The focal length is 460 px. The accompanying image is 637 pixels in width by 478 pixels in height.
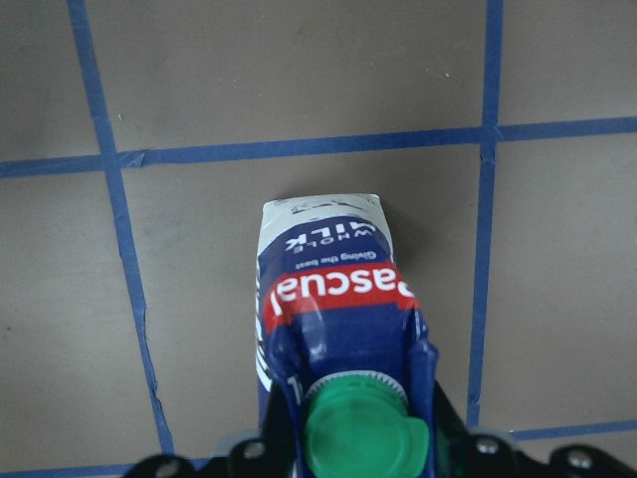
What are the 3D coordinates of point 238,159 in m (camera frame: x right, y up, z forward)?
(-0.052, 0.050, 0.292)

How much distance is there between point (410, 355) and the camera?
13.6cm

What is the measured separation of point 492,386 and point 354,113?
0.23 metres

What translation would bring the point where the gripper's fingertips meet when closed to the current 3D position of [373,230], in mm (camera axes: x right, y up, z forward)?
(9, 61, 20)

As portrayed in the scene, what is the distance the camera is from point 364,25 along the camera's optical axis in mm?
270

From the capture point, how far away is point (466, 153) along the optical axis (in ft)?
0.97

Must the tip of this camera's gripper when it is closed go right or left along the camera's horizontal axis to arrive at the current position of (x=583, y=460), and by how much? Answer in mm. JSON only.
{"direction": "right", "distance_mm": 47}

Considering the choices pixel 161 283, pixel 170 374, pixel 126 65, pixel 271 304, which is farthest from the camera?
pixel 170 374

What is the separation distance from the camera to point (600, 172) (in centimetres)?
30.4

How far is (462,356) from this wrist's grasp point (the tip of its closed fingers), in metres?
0.21

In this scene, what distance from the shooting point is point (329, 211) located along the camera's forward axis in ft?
0.65

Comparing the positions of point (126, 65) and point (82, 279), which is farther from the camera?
point (82, 279)

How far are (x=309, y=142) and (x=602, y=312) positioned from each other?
0.25 metres

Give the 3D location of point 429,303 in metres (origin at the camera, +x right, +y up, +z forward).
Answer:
(0.077, -0.046, 0.329)

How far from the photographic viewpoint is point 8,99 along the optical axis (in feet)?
0.90

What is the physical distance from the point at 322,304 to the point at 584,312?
0.28 metres

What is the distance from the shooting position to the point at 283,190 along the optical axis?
0.30 metres

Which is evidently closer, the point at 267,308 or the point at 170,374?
the point at 267,308

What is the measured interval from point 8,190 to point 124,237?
0.08 m

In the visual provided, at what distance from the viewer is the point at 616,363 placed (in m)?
0.35

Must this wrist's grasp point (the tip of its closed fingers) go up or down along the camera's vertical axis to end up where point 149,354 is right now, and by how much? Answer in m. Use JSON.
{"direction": "down", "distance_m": 0.025}

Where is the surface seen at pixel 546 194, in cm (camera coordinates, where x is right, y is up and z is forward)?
(15.0, 2.9, 30.7)

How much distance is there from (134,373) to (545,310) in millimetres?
303

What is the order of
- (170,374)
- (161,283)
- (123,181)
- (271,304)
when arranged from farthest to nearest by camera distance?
1. (170,374)
2. (161,283)
3. (123,181)
4. (271,304)

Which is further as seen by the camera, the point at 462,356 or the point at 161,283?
the point at 462,356

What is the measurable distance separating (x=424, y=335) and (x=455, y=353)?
224 mm

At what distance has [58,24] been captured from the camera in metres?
0.26
